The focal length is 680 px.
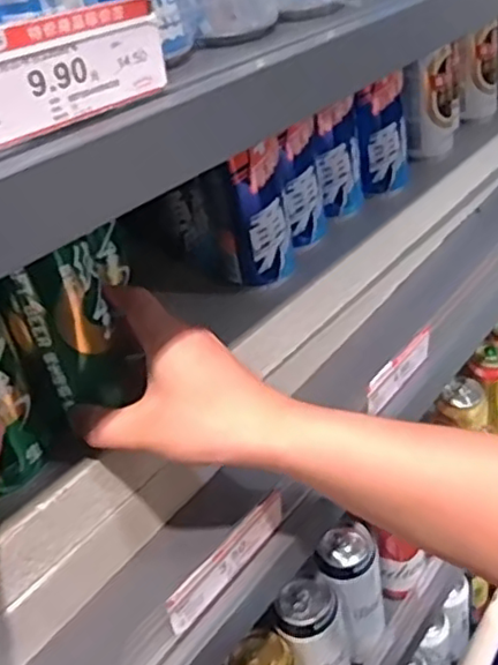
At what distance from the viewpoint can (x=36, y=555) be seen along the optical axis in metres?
0.447

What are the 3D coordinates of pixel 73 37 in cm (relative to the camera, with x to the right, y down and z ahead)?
(-6.6, -11.5, 26.7)

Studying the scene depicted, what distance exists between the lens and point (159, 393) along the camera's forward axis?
43.3 centimetres

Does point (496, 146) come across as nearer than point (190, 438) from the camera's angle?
No

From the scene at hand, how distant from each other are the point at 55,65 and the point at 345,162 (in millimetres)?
407

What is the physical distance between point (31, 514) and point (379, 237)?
417mm

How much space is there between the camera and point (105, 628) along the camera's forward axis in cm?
50.0

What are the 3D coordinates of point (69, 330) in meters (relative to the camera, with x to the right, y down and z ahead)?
(-0.106, -0.004, 0.441)

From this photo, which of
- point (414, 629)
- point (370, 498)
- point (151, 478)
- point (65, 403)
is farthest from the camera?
point (414, 629)

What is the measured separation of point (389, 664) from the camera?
2.647ft

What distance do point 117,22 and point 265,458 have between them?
25.3cm

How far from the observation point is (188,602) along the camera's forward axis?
45.6 cm

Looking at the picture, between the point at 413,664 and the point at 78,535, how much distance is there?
2.266ft

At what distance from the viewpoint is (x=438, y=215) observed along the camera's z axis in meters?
0.759

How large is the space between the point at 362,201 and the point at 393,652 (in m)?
0.518

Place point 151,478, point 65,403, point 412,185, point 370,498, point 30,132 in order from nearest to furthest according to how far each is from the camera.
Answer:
1. point 30,132
2. point 370,498
3. point 65,403
4. point 151,478
5. point 412,185

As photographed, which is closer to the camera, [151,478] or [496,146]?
[151,478]

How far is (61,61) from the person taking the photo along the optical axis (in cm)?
26.7

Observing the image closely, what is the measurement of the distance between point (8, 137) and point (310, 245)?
396 millimetres

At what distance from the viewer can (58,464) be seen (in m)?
0.465

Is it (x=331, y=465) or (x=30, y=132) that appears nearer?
(x=30, y=132)

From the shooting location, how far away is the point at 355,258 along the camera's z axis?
2.148 feet

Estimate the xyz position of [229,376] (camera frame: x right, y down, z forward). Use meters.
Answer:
(-0.009, 0.026, 0.438)
